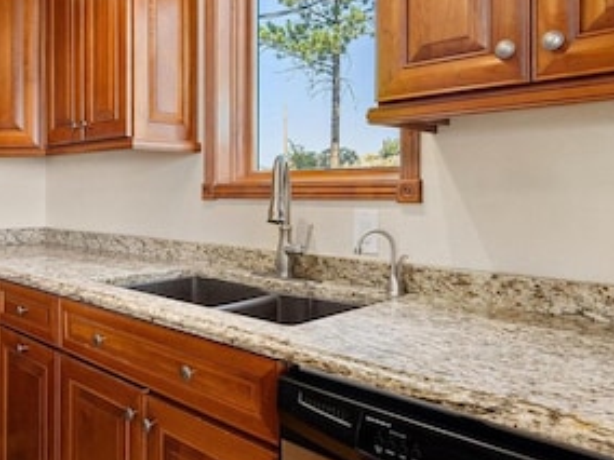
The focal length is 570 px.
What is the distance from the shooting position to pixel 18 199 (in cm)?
268

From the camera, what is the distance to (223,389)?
122 cm

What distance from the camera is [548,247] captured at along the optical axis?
1.48 meters

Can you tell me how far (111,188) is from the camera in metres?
2.47

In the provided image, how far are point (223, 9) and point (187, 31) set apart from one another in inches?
6.2

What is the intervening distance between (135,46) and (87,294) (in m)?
0.94

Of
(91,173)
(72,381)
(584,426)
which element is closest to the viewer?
(584,426)

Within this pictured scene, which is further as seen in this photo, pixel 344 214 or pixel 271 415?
pixel 344 214

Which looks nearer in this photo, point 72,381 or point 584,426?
point 584,426

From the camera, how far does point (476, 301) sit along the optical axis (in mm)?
1554

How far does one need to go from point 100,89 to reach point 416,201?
1216mm

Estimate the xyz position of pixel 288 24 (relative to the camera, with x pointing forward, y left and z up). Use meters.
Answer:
(2.08, 0.09, 0.75)

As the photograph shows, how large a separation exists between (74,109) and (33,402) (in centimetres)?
115

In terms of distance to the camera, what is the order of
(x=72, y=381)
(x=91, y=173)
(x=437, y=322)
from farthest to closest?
(x=91, y=173) → (x=72, y=381) → (x=437, y=322)

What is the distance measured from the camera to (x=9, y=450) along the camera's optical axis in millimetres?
1868

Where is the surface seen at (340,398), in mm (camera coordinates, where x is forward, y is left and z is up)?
(1022, -45, -292)

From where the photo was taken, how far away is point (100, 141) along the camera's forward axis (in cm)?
203

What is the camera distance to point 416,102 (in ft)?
4.29

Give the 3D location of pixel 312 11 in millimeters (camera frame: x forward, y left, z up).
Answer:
(2030, 4, 767)

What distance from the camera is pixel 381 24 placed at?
1.34 m

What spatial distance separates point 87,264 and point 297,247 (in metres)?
0.82

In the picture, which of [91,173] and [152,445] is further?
[91,173]

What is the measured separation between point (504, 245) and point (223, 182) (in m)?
1.00
